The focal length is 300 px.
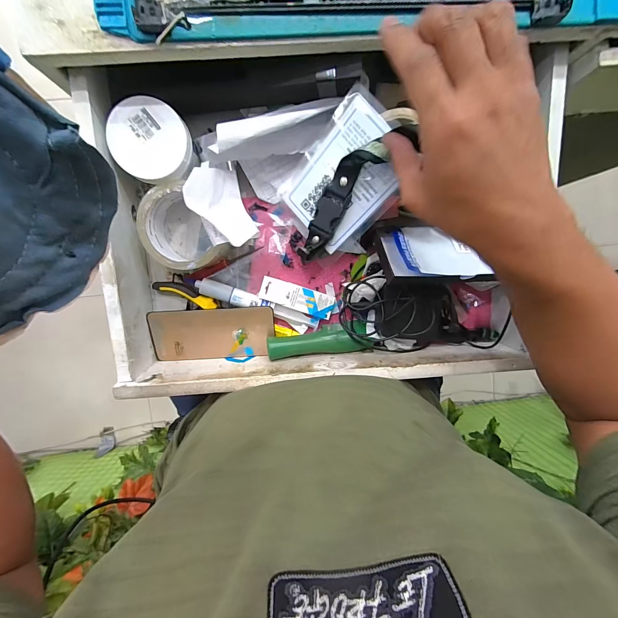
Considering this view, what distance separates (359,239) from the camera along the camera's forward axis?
0.379 metres

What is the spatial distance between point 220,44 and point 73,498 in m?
1.007

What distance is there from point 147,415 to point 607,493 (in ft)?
3.751

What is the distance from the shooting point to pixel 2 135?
153 millimetres

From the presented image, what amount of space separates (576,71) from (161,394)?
0.562m

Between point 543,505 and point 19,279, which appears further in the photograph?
point 543,505

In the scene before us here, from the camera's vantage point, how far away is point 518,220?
199 millimetres

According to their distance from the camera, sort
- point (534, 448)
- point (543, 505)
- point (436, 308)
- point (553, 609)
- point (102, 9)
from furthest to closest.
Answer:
point (534, 448), point (436, 308), point (102, 9), point (543, 505), point (553, 609)

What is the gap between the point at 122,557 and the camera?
18.4cm

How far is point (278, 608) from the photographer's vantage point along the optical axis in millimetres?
148

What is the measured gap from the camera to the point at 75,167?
17.7 cm

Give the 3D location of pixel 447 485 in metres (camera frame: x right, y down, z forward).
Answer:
(0.095, 0.121, 0.205)

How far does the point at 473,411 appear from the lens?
3.391 feet

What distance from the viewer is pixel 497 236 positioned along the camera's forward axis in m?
0.207

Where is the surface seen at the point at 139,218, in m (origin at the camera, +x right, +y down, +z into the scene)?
(-0.184, -0.098, 0.326)

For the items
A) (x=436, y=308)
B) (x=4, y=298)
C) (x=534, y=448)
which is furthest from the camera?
(x=534, y=448)

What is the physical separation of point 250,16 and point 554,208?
0.282 meters

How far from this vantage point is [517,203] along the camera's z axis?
0.195 metres

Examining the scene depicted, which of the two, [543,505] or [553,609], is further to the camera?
[543,505]

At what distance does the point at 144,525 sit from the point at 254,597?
97 millimetres

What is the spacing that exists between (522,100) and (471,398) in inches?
44.68

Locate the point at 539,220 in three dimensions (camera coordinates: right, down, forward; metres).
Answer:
(0.152, -0.058, 0.199)

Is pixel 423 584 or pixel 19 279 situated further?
pixel 19 279
